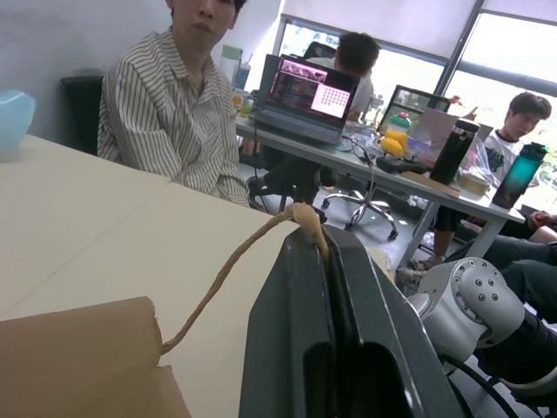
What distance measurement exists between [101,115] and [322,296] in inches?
35.34

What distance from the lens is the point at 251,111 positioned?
51.72 inches

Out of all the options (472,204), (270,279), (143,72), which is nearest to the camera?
(270,279)

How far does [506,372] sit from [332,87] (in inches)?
47.24

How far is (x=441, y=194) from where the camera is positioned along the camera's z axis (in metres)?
1.125

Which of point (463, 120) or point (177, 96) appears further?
point (463, 120)

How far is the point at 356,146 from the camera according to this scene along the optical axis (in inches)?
52.41

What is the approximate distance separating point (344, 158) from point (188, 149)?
1.745 feet

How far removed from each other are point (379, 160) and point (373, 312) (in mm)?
1184

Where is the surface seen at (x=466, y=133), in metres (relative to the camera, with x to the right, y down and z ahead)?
(0.628, -0.260, 1.131)

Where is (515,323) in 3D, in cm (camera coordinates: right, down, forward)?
(20.2, 9.5, 28.7)

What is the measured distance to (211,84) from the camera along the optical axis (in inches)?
37.24

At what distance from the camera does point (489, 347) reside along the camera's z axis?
0.298m

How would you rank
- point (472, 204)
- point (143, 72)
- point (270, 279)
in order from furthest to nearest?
point (472, 204) > point (143, 72) > point (270, 279)

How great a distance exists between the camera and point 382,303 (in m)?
0.065

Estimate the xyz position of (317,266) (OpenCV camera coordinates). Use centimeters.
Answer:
(0.8, 1.2, 7.2)

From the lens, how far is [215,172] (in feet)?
3.325

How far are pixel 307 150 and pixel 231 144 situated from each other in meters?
0.275

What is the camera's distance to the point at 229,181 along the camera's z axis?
105.2 centimetres

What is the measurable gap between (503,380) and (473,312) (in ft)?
0.250

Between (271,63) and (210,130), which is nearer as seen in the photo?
(210,130)

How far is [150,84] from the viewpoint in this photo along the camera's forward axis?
796mm

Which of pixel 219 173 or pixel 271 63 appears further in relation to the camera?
pixel 271 63
